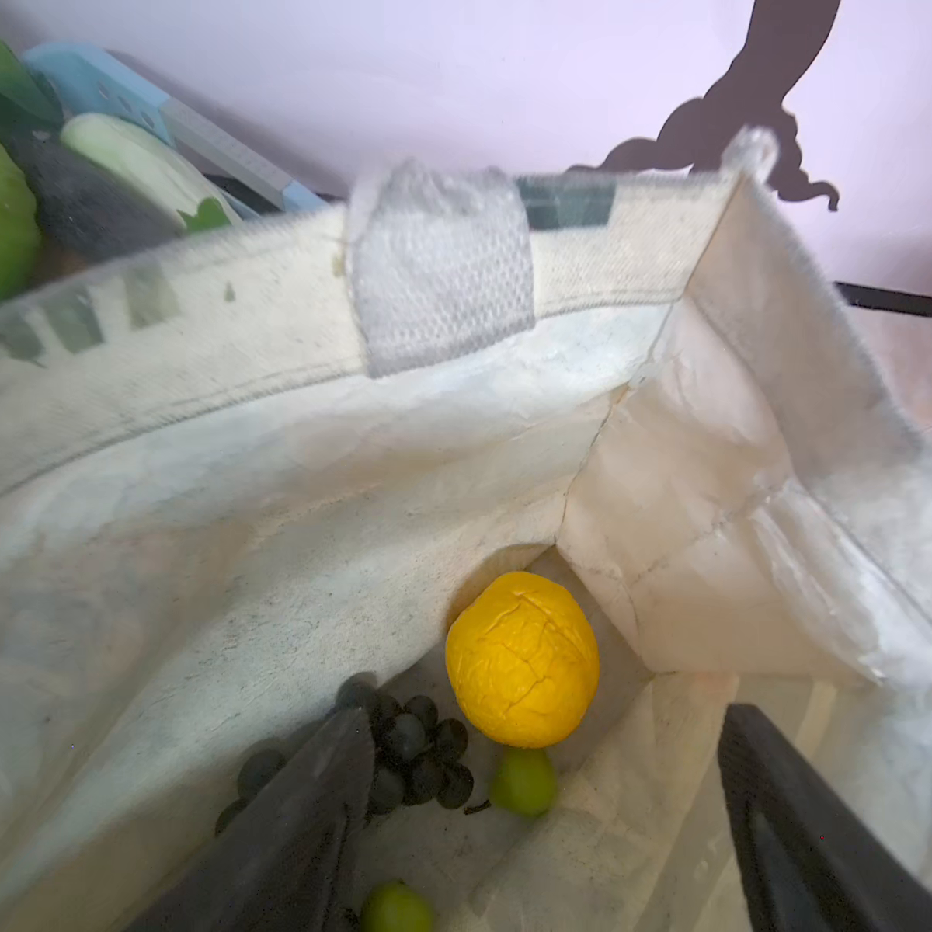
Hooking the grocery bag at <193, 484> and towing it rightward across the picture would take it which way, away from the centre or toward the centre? toward the centre
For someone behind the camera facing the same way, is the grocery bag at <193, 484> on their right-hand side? no
